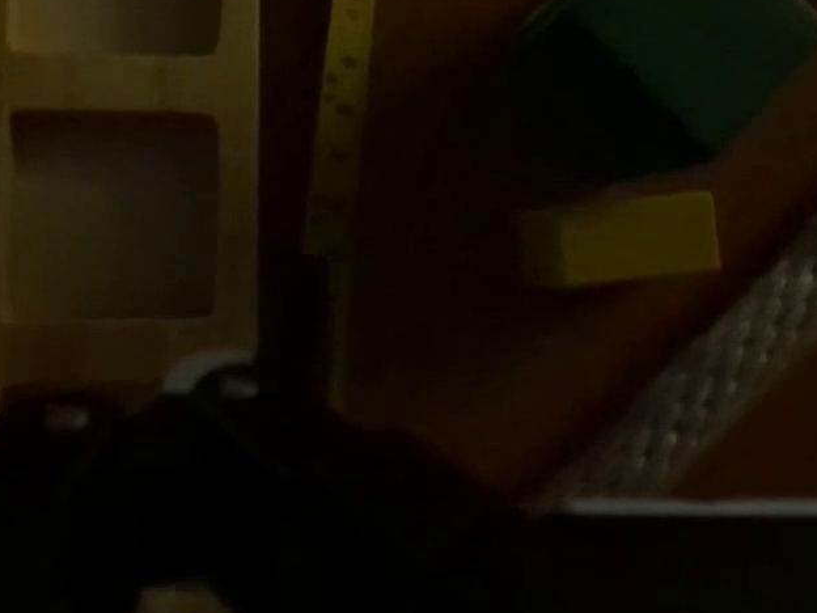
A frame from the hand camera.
**Question:** How wide does the hand have to open to take the yellow block seen at column 622, row 237, in centimetres? Digits only.
**Answer:** 1.6

**Question:** How far from the camera would you say the measuring tape seen at column 346, row 16 is, in centimetres? Digits only.
**Answer:** 20.2

**Question:** What's the depth to the green block seen at column 680, row 30, in centimetres? Digits only.
**Answer:** 15.1

